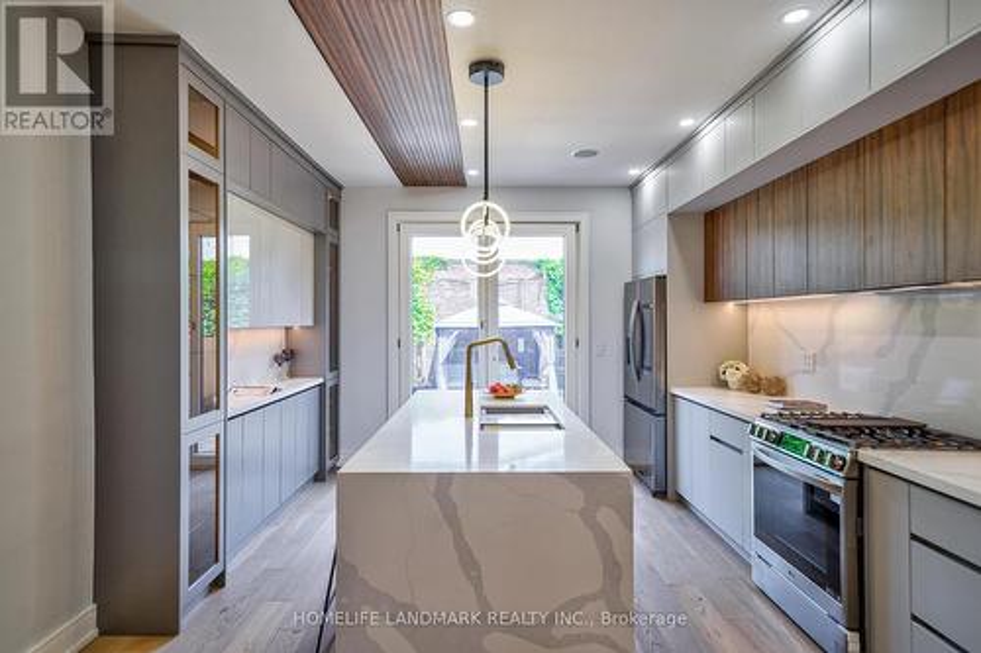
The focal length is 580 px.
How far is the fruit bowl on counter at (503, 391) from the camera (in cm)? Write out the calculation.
Edge pixels: (488, 390), (522, 390)
Physical span ≈ 21.1 cm
Span in pixels = 522 - 488 = 34 px
Distance = focal length · physical span / span in pixels = 580 · 21.1 / 34 = 359.9 cm
